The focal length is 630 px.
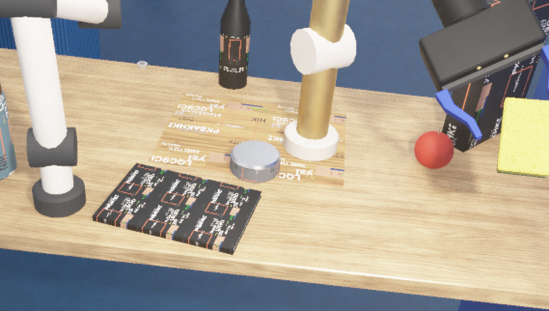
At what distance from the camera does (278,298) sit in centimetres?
188.7

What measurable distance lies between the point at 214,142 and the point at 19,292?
40.03 inches

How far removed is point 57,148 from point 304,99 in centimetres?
41.0

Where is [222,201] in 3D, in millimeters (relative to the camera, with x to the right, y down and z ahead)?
(-81, 71, 986)

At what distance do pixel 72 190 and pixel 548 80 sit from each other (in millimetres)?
665

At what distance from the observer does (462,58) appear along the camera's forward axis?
2.474 ft

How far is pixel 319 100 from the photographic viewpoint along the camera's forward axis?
1.069 metres

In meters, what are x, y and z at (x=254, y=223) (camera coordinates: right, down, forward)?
(-0.031, 0.104, 0.963)

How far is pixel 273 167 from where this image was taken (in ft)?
3.418

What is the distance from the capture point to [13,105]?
119.1 cm

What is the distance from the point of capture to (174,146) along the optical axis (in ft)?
3.679

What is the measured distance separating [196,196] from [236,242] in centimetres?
12.2

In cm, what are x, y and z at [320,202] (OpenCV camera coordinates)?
(7.5, 7.6, 102.1)

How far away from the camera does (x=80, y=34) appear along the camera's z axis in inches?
108.73

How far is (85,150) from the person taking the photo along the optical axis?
1089 mm

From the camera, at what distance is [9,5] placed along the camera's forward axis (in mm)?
722
